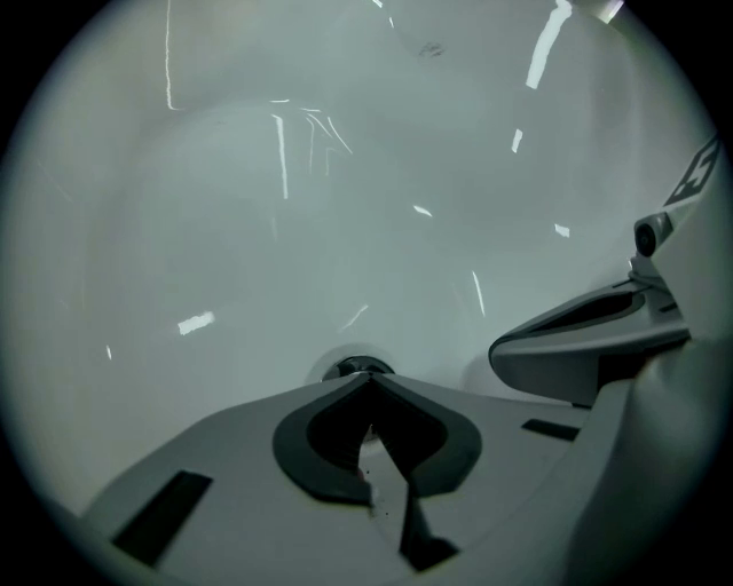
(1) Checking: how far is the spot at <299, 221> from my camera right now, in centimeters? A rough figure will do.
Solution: The camera is 15 cm from the spot at <299, 221>.
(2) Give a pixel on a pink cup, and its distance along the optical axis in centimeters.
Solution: I'd need a view that shows the pink cup, and this one doesn't.
